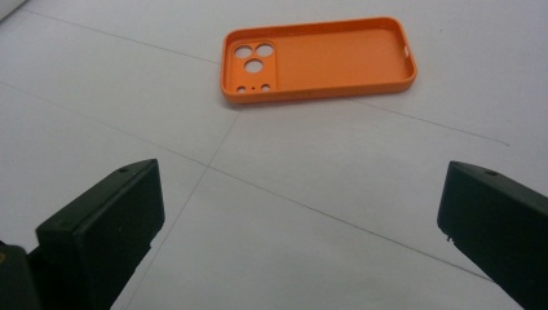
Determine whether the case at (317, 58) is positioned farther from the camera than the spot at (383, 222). Yes.
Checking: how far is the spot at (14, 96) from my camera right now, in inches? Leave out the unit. 10.5
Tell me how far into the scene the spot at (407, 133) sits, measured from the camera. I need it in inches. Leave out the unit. 8.0
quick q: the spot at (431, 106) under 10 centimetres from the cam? No.
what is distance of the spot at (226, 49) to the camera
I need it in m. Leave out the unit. 0.253
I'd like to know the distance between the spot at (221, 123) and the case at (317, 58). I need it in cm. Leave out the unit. 10.0
